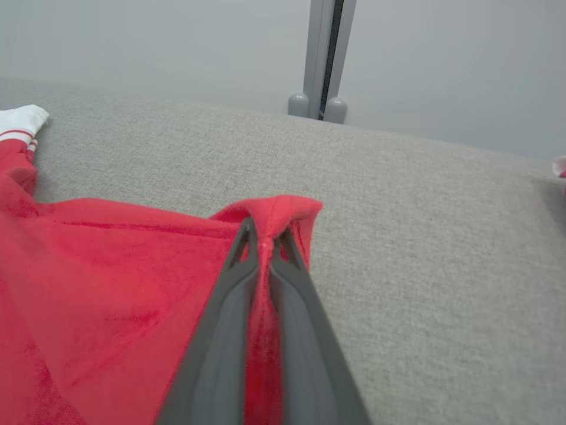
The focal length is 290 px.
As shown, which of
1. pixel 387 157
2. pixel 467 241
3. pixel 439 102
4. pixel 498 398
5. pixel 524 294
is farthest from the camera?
pixel 439 102

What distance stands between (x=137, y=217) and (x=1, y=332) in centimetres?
7.7

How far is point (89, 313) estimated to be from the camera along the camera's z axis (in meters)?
0.117

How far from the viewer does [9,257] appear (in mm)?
128

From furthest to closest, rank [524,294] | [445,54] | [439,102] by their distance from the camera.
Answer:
[439,102]
[445,54]
[524,294]

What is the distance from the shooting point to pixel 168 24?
479 millimetres

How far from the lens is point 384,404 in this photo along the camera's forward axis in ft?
0.378

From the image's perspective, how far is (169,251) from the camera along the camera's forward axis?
0.146 m

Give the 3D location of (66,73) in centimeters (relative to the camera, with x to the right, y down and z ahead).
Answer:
(-49.7, -32.0, 61.4)

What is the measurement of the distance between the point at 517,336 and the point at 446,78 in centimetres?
42.5

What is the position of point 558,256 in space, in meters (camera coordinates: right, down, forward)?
(0.160, 0.026, 0.170)

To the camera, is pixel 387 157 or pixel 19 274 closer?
pixel 19 274

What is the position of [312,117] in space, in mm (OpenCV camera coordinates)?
(53, -181, 543)

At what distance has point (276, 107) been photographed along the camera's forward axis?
21.45 inches

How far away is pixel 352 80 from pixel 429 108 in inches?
5.31

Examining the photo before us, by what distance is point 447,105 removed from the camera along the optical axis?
471mm

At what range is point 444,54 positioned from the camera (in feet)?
1.377

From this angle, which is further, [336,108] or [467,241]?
[336,108]

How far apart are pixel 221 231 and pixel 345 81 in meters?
0.430

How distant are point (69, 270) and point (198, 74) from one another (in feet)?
1.651

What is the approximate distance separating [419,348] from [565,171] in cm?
17.4

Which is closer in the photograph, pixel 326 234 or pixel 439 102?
pixel 326 234

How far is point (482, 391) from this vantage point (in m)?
0.121
